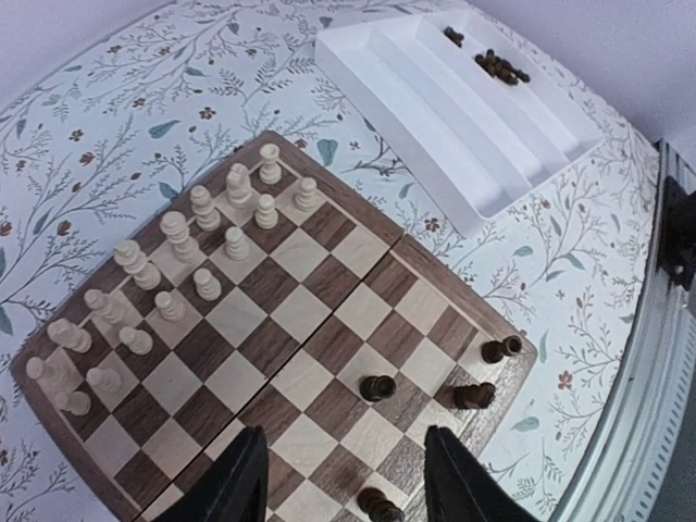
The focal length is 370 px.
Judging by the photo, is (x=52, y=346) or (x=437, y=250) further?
(x=437, y=250)

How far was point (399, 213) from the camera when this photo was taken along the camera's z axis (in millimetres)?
311

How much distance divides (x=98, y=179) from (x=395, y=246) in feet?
0.871

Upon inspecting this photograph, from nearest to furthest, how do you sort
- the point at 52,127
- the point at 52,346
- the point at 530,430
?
the point at 52,346 → the point at 530,430 → the point at 52,127

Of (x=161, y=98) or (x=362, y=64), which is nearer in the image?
(x=161, y=98)

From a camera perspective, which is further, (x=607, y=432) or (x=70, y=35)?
(x=70, y=35)

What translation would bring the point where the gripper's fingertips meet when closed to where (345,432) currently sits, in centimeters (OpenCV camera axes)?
(0.0, 5.7, 11.9)

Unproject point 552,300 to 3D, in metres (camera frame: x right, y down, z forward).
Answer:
(0.191, 0.041, 0.303)

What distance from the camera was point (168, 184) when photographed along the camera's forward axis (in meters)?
0.287

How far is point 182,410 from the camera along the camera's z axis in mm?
201

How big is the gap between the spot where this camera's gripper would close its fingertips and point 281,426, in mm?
132

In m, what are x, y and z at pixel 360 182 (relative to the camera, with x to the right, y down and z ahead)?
(0.013, -0.064, 0.318)

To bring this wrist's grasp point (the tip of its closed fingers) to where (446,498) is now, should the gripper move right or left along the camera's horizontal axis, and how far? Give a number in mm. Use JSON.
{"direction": "right", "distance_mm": 23}

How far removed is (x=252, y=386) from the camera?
0.215 m

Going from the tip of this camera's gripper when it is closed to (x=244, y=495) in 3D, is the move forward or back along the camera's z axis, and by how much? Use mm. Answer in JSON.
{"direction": "back", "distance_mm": 23}

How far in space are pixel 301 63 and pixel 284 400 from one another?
1.113 ft

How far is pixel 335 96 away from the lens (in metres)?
0.357

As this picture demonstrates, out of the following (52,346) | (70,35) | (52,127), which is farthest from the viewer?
(70,35)

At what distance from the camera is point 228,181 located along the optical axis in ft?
0.768

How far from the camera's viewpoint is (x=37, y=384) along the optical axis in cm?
18.5

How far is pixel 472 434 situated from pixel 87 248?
1.067 ft

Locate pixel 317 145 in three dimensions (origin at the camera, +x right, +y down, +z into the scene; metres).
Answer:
(-0.026, -0.101, 0.327)

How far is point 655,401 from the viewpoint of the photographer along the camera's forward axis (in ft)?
0.909

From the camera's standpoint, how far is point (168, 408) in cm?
20.0

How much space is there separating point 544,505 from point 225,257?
0.320 metres

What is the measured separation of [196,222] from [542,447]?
0.325 metres

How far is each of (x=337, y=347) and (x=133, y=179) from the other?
22.6 centimetres
